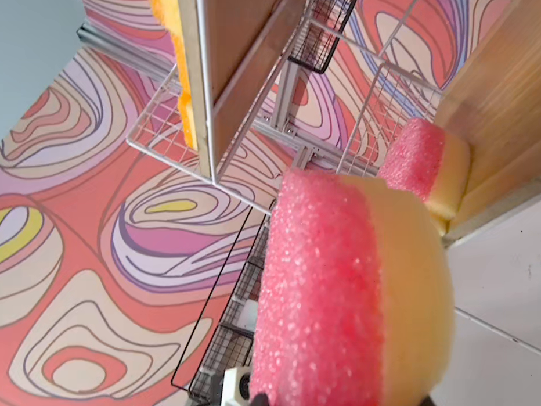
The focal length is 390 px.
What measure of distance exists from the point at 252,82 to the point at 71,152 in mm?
689

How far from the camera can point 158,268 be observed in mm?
824

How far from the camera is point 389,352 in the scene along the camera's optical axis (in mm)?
77

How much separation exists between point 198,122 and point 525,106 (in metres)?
0.187

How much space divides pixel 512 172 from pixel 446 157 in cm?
4.6

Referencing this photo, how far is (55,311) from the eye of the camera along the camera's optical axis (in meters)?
0.774

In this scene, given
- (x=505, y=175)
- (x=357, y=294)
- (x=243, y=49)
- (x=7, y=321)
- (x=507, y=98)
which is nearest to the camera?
(x=357, y=294)

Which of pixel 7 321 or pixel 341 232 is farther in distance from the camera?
pixel 7 321

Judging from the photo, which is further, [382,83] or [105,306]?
[105,306]

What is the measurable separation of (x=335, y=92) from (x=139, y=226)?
0.469 m

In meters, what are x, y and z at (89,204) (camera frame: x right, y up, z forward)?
(-0.347, 0.000, 0.848)

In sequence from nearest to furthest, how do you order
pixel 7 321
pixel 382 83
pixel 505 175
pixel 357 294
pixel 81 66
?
pixel 357 294
pixel 505 175
pixel 382 83
pixel 7 321
pixel 81 66

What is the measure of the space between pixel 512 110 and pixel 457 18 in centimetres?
40.8

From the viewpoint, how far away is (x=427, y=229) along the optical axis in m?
0.091

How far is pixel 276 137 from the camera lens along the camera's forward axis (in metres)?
0.937

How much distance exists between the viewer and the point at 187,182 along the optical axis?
0.889 metres

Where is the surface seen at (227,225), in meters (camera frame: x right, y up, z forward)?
(-0.084, -0.042, 0.866)

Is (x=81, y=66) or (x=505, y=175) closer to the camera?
(x=505, y=175)

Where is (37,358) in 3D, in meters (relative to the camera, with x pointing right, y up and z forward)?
(-0.382, -0.242, 0.746)

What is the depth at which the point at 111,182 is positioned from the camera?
869mm

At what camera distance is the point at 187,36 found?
0.180 meters

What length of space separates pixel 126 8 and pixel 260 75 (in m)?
0.687

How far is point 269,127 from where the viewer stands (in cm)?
93.3
